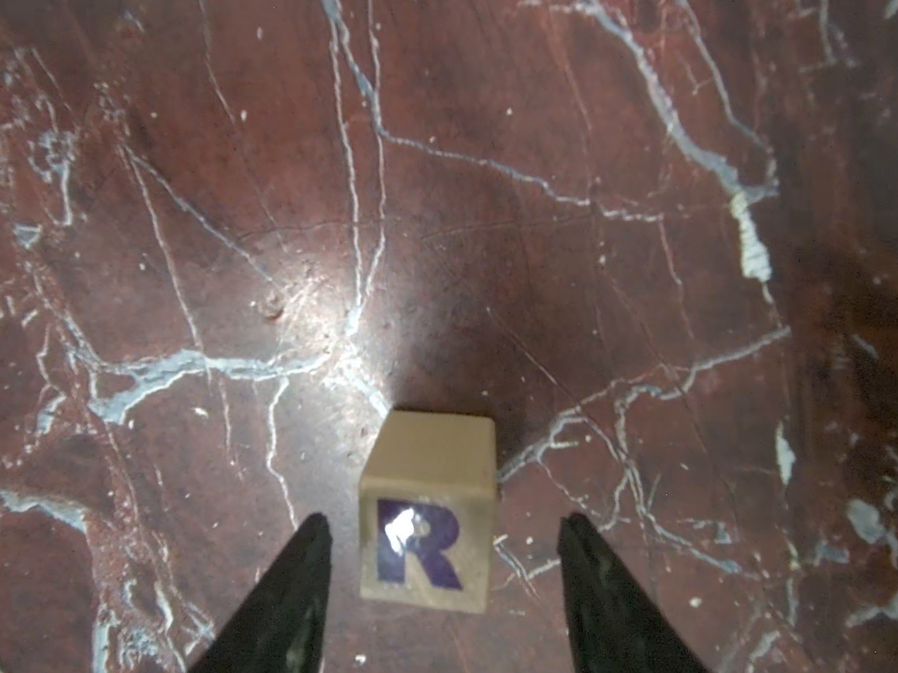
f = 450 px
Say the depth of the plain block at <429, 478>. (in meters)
0.095 m

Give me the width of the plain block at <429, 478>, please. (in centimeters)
2.9 cm

